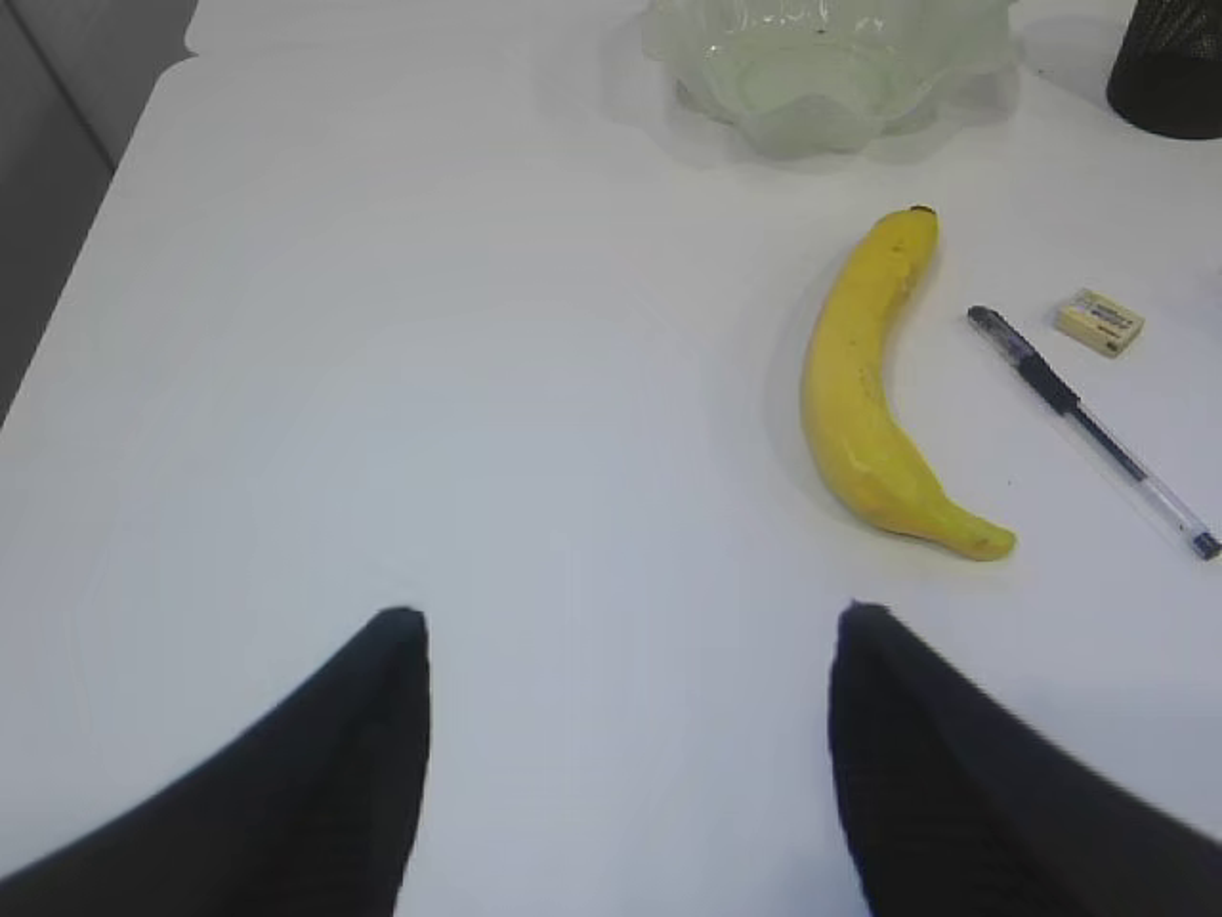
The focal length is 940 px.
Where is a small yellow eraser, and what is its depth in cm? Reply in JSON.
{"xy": [1100, 321], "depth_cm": 43.7}
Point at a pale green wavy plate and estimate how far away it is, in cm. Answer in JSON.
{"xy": [831, 69], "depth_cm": 59.6}
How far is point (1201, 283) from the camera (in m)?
0.463
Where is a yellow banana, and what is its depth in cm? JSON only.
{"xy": [867, 392], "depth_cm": 39.0}
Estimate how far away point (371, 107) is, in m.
0.609
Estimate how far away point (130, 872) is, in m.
0.066
